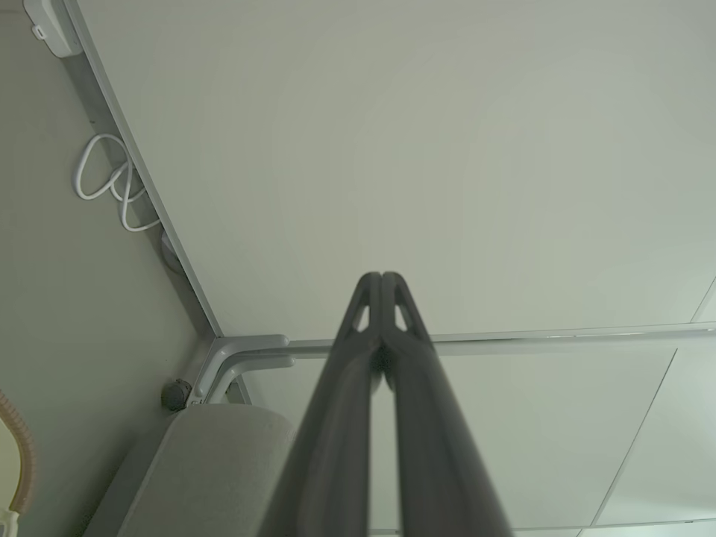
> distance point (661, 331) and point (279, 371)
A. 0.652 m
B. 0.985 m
B
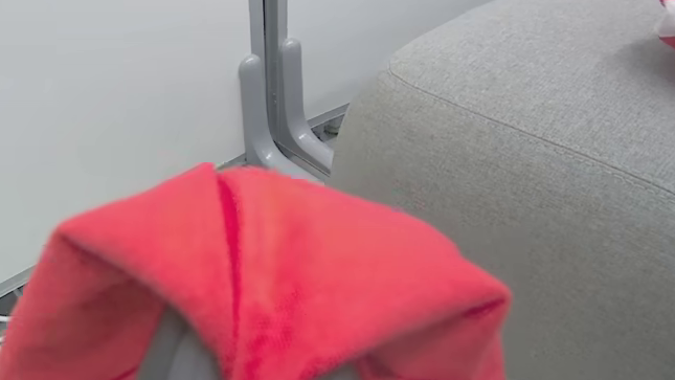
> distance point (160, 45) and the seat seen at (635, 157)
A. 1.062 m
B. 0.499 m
B
